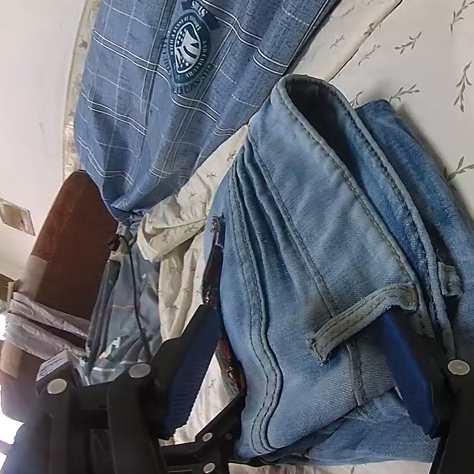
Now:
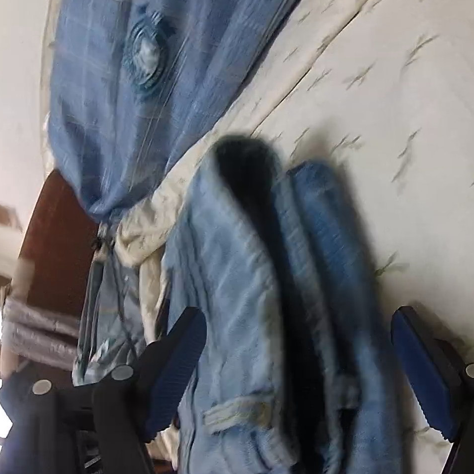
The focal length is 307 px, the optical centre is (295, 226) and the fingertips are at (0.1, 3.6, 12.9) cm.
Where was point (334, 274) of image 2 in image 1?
[414, 177]
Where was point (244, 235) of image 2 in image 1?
[324, 155]
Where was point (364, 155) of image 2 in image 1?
[421, 95]
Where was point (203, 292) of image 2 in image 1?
[276, 220]
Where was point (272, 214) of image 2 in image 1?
[345, 138]
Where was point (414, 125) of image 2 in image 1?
[467, 60]
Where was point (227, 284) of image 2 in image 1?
[310, 204]
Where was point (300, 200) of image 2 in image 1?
[370, 125]
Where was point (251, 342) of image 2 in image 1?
[355, 250]
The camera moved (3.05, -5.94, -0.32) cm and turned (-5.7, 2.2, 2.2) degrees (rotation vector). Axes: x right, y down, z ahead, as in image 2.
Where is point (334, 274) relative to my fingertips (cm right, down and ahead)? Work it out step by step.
Match in image 1: (414, 177)
Lens distortion: small
With the camera's turn undone = (414, 177) rotated by (5.7, -2.2, -2.2) degrees = (400, 142)
Disparity in y = 142 - 274 = -132 px
Pixels from centre = 142 - 226 = -84 px
Depth = (focal length * move down - pixels from centre * move ahead) / disparity = (307 * (-5.94) - (-84) * (-0.32)) / (-132) = (-1823.58 - 26.88) / (-132) = -1850.46 / (-132) = 14.0 cm
Right of the camera = (x - centre x) * depth / focal length = (334 - 295) * 14.0 / 307 = 1.8 cm
Down from the camera = (y - centre y) * depth / focal length = (274 - 226) * 14.0 / 307 = 2.2 cm
From the fingertips = (right, down, depth) - fingertips = (1.8, 2.2, 14.0) - (0.1, 3.6, 12.9) = (1.7, -1.4, 1.1) cm
Is that point where the fingertips would close? maybe
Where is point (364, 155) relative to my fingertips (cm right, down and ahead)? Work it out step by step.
Match in image 1: (421, 95)
Lens distortion: too large to triangulate
Estimated depth ≈ 15.9 cm
Right of the camera ≈ 3.7 cm
Down from the camera ≈ -3.9 cm
From the fingertips = (right, down, depth) - fingertips = (3.7, -3.9, 15.9) - (0.1, 3.6, 12.9) = (3.6, -7.5, 3.0) cm
Is that point where the fingertips would close? no
